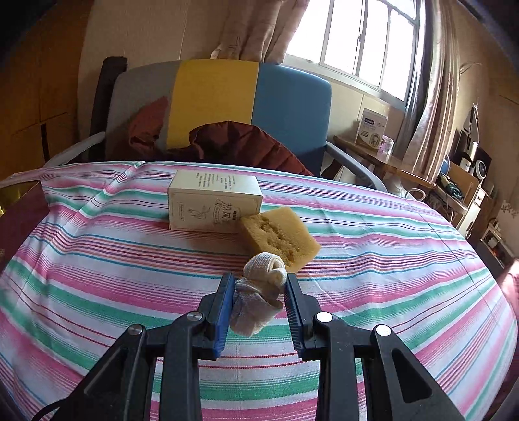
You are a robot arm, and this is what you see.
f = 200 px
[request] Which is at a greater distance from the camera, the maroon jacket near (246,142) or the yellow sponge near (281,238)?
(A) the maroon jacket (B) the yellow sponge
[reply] A
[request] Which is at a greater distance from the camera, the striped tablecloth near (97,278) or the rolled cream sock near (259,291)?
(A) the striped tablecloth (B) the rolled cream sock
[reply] A
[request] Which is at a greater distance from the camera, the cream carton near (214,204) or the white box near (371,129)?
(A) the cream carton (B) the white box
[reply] B
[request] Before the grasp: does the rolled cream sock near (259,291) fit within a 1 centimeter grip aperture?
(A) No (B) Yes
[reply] A
